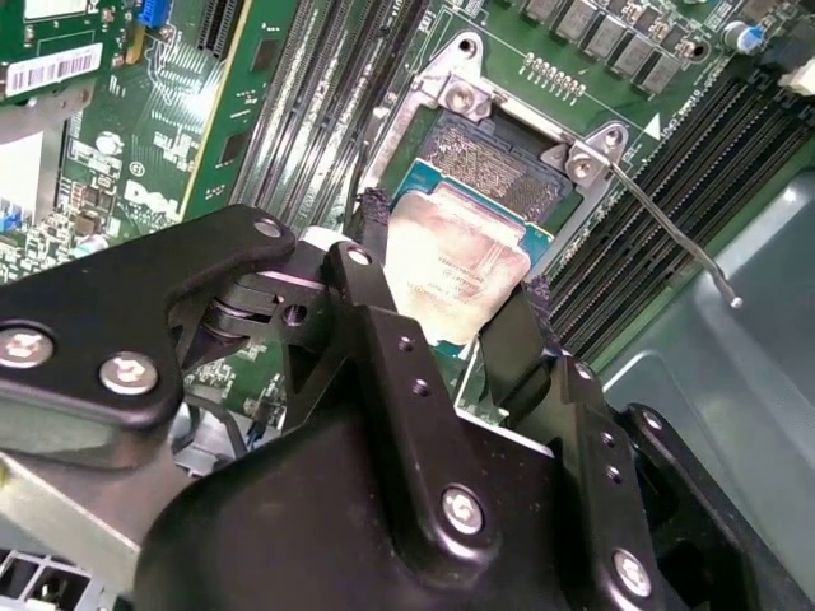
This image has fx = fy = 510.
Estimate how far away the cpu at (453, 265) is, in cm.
15.0
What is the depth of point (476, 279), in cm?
14.5
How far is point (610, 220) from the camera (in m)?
0.177
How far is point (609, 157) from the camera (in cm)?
16.7
